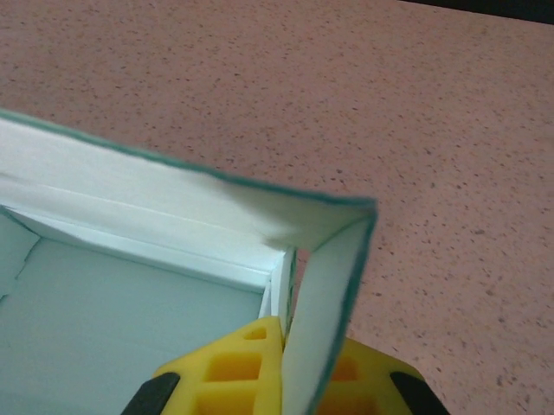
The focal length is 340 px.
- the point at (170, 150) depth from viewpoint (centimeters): 26
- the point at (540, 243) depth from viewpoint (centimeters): 24
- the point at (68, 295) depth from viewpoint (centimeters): 21
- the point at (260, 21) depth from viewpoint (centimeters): 35
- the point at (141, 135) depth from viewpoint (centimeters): 27
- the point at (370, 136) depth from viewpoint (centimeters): 28
